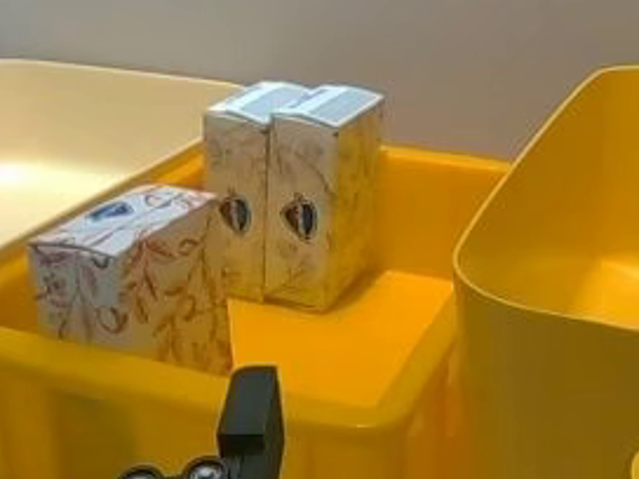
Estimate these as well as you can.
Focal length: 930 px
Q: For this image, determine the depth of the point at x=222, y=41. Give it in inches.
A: 23.2
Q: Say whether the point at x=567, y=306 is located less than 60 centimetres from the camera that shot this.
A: Yes
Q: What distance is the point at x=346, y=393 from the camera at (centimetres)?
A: 40.9
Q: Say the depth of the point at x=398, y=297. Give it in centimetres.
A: 48.5
